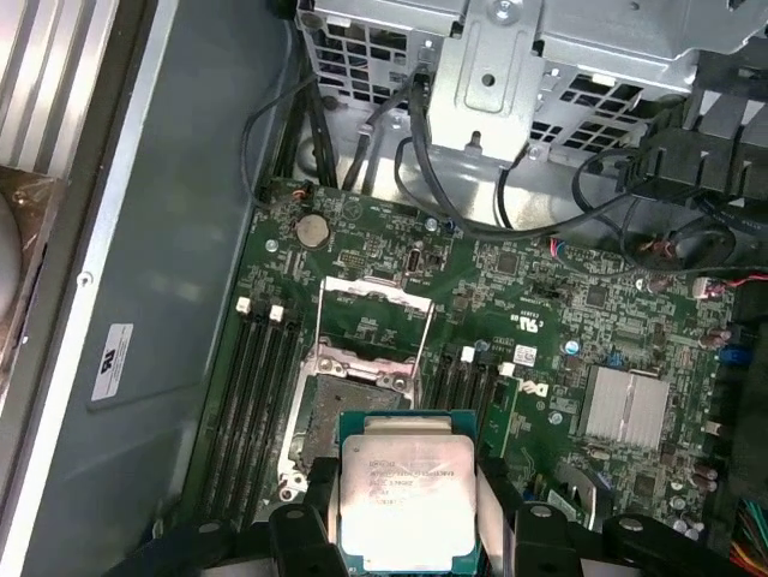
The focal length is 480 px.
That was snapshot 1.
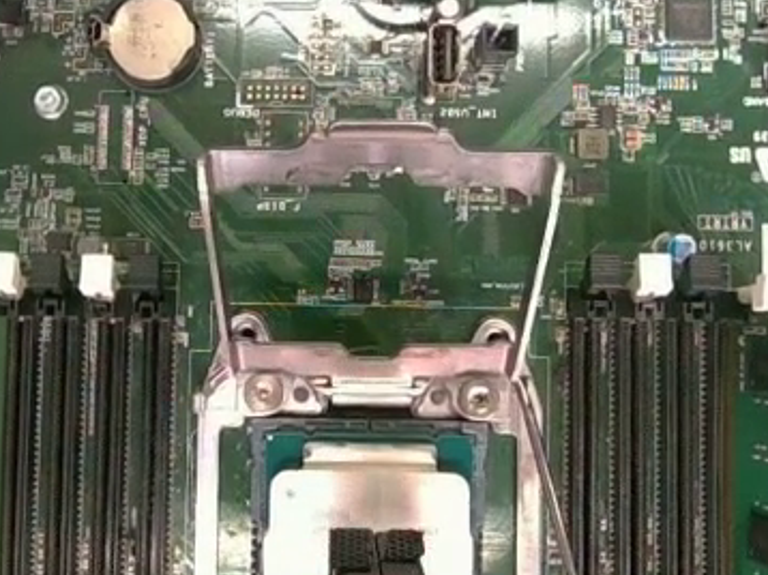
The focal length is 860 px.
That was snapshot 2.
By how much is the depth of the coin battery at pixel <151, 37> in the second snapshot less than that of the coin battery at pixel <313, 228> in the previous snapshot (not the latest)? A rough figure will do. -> 0.10 m
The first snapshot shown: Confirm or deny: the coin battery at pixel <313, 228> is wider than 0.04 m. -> Nope
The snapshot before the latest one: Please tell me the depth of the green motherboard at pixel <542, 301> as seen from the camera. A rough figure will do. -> 0.29 m
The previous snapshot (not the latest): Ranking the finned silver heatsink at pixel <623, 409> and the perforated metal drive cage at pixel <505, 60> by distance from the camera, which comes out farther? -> The finned silver heatsink
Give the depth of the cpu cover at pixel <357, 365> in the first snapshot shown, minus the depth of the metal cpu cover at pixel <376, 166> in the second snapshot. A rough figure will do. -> 0.09 m
